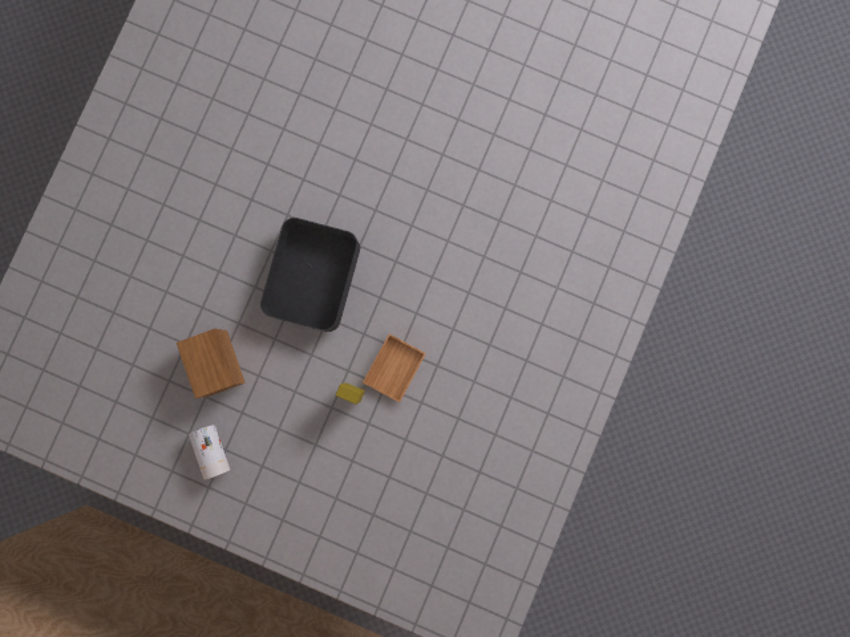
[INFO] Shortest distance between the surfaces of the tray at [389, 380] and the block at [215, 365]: 6.0 in
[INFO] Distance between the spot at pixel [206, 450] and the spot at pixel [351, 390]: 7.8 in
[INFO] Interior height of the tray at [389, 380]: 0.3 in
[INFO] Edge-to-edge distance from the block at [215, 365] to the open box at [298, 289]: 2.3 in
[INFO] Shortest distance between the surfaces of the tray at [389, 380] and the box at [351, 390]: 0.3 in
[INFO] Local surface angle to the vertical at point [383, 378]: 90°
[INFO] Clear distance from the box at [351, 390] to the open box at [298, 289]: 2.7 in
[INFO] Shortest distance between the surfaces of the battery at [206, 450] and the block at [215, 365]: 1.4 in
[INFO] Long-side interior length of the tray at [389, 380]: 2.6 in
